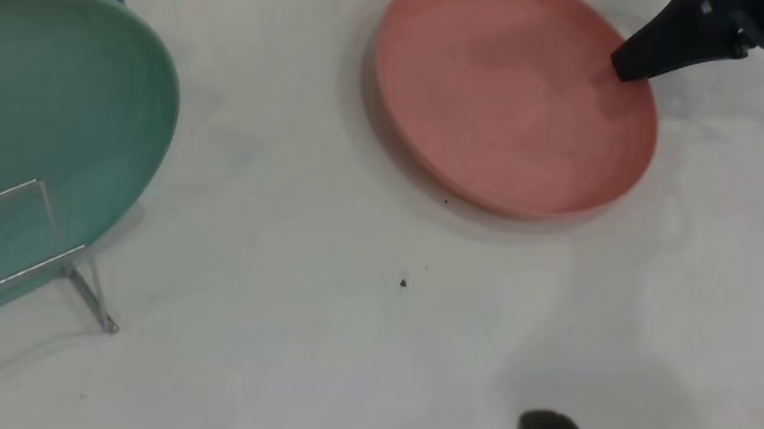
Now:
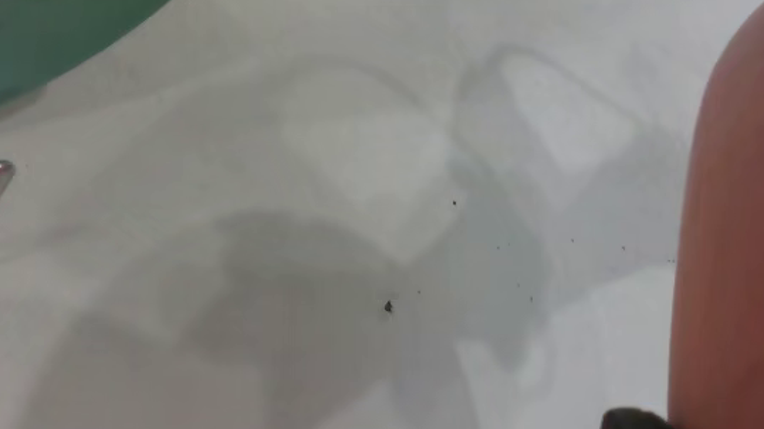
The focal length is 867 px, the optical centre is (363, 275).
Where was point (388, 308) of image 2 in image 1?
[406, 285]
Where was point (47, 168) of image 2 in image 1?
[156, 254]
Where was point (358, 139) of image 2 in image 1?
[362, 180]
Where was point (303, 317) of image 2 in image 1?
[342, 304]
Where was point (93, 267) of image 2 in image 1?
[194, 304]
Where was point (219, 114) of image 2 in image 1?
[258, 193]
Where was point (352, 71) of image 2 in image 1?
[350, 137]
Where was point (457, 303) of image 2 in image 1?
[466, 270]
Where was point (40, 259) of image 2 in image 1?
[162, 306]
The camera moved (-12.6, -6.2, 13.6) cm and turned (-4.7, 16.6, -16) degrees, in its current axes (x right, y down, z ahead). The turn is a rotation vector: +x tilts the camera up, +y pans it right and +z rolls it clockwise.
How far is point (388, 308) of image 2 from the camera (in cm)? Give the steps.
In image 1: (406, 285)
Lens distortion: small
Corrected for the turn = (406, 285) rotated by (4.7, -16.6, 16) degrees = (159, 189)
Shift in x = 159 − 388 = -229 px
Pixels from centre = 159 − 363 = -204 px
Depth = (focal length × move right − pixels from centre × move ahead) / shift = (867 × (-12.6) − (-204) × 13.6) / (-229) = (-10924.2 − (-2774.4)) / (-229) = -8149.8 / (-229) = 35.6 cm
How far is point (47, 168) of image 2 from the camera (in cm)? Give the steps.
In image 1: (156, 254)
Lens distortion: small
Corrected for the turn = (156, 254) rotated by (4.7, -16.6, 16) degrees = (-111, 74)
Shift in x = -111 − 47 = -158 px
Pixels from centre = -111 − 363 = -474 px
Depth = (focal length × move right − pixels from centre × move ahead) / shift = (867 × (-12.6) − (-474) × 13.6) / (-158) = (-10924.2 − (-6446.4)) / (-158) = -4477.8 / (-158) = 28.3 cm
